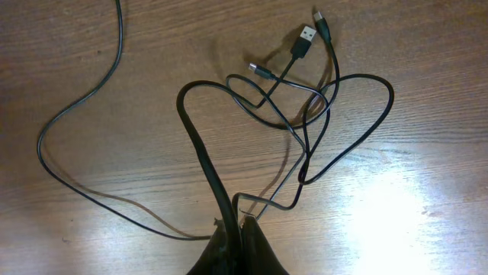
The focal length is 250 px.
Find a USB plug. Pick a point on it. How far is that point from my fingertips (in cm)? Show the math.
Where the fingertips would meet: at (241, 227), depth ~ 9.5 cm
USB plug: at (302, 44), depth ~ 23.9 cm
Forward = object depth - fingertip depth = 23.9 - 9.5 = 14.4 cm
Right of the fingertips ~ 5.9 cm
Down from the fingertips ~ -12.4 cm
Total distance = sqrt(forward**2 + right**2 + down**2) = sqrt(14.4**2 + 5.9**2 + (-12.4)**2) = 19.9 cm
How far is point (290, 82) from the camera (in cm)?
25.8
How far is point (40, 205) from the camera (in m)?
0.352
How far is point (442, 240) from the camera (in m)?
0.314
